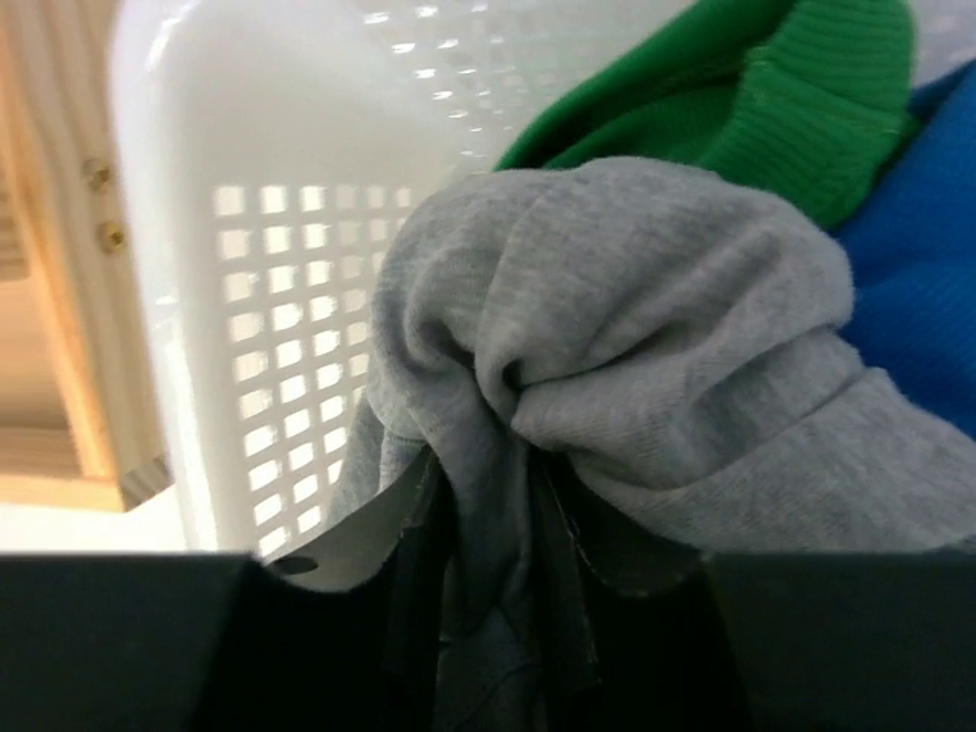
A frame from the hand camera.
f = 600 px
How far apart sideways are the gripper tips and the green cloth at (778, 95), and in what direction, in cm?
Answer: For the green cloth at (778, 95): 5.7 cm to the right.
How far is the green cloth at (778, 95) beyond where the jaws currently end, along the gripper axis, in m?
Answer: Roughly 0.033 m ahead of the tips.
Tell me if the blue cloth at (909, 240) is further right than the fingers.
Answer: Yes.
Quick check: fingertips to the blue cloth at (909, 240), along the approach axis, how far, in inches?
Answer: Something like 0.8 in.
